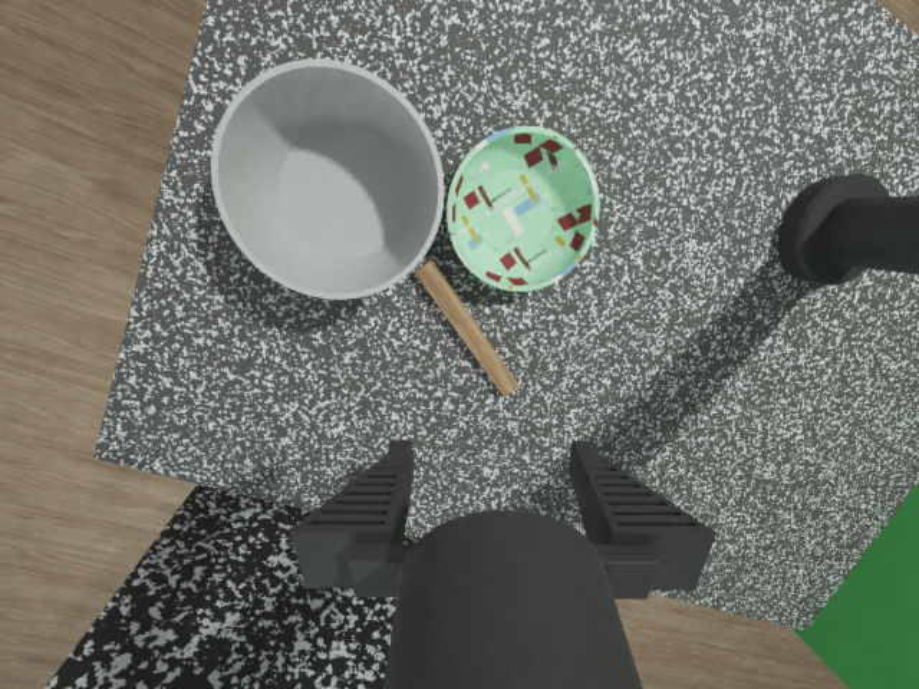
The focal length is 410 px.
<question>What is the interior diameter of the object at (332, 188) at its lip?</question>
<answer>12.0 centimetres.</answer>
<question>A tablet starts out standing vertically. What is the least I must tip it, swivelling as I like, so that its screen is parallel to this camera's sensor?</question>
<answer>71 deg.</answer>
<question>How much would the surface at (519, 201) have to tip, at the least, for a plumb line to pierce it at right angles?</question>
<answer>0 deg.</answer>
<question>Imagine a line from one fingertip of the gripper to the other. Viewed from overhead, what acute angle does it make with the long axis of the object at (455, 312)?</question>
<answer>56 deg.</answer>
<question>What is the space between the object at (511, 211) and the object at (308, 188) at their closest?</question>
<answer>0.9 centimetres.</answer>
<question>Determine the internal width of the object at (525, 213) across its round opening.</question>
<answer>10.2 centimetres.</answer>
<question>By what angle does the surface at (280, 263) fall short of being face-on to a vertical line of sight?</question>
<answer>83 deg.</answer>
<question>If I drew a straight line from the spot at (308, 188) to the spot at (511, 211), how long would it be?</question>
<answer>14.7 centimetres.</answer>
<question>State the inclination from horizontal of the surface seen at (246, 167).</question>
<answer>77 deg.</answer>
